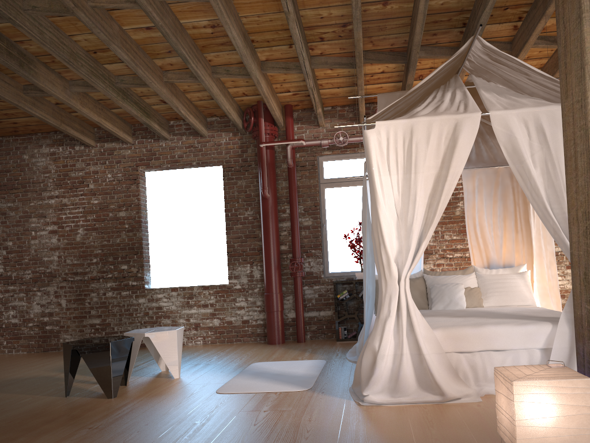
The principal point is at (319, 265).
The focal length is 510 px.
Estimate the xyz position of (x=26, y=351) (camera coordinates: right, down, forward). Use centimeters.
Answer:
(-452, 133, 784)

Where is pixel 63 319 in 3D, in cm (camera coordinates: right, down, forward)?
(-393, 82, 778)

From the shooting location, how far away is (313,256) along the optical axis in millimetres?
7420

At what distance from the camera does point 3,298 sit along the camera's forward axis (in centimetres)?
789

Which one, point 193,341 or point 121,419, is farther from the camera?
point 193,341

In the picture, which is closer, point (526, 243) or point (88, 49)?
point (88, 49)

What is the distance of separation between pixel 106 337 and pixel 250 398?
5.40 feet

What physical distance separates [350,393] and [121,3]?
12.7ft

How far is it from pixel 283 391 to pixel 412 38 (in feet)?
12.0

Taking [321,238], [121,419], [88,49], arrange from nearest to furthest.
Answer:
[121,419]
[88,49]
[321,238]

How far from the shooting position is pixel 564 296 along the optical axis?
23.2 feet

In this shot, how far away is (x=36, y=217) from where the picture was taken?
784 centimetres

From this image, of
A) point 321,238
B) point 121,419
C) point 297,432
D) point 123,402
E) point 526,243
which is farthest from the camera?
point 321,238

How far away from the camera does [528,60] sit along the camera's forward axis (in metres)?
6.24

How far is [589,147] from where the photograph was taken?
208 centimetres

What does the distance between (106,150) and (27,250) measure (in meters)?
1.97

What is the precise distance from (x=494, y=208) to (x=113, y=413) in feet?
14.8

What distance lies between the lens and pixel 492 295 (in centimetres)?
558

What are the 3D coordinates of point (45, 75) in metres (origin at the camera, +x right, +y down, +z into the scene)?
(-3.07, -2.11, 5.65)

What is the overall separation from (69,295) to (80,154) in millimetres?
2148

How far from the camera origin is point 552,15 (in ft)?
17.1

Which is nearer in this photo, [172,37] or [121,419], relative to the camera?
[121,419]

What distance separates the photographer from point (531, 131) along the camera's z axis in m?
3.73
